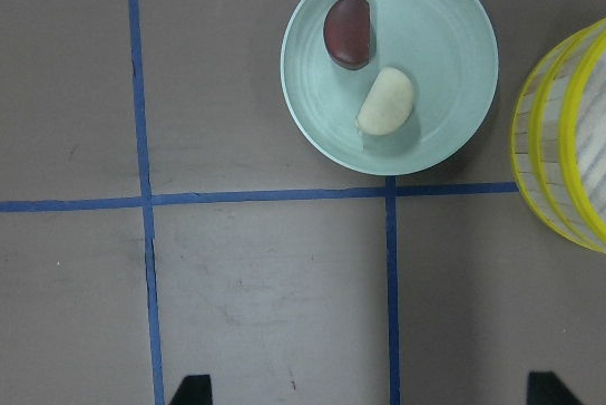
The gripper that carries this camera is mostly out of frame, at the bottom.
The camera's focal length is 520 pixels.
Query: From the jaws, how far left or right is the pale green plate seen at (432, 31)? A rough figure will do.
Result: 9 centimeters to the right
Query: Is the pale green plate still farther away than 10 centimeters along the line the tool tip is pointing?
Result: Yes
Query: Is it an upward or downward move in the gripper's image to point at the pale green plate?
Result: Up
